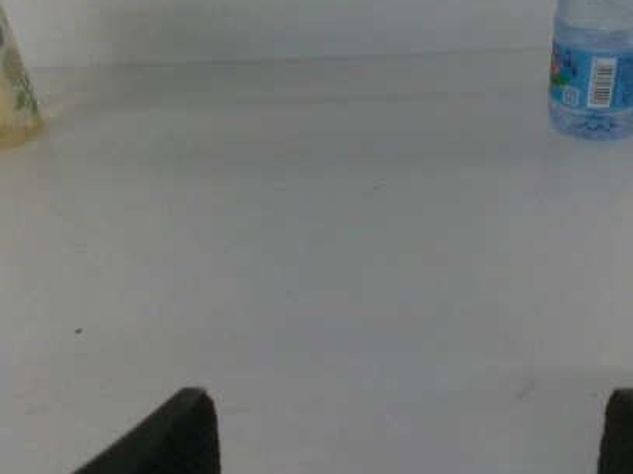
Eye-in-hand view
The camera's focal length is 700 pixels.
<question>What's the distance to point <156, 278> from the camera position in cm? Just the number.</question>
<answer>37.9</answer>
<question>What's the distance to point <42, 431> from the camera position in cm? Just the number.</question>
<answer>30.0</answer>
<question>What's the distance to point <588, 364> from the camera position in cm? Just the number.</question>
<answer>29.5</answer>
<question>What's the distance to point <490, 115> from the camera position in cm? Just the number.</question>
<answer>50.2</answer>
<question>What's the distance to point <106, 303> from the camera position in cm? Just the number.</question>
<answer>36.6</answer>
